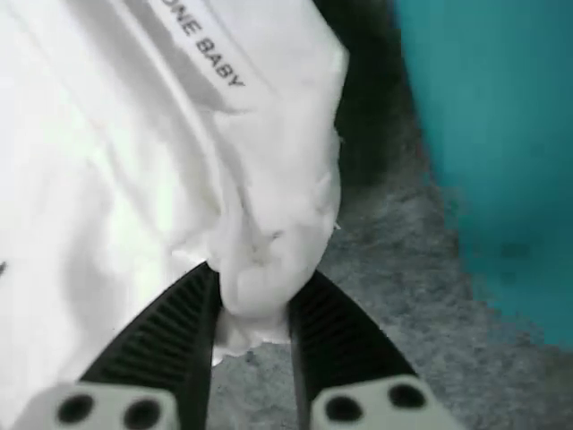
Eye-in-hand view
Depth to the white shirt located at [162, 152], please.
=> 4.5 in
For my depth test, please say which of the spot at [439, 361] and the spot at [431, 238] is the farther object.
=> the spot at [439, 361]
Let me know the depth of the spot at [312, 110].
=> 4.1 in
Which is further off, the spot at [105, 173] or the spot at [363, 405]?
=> the spot at [105, 173]
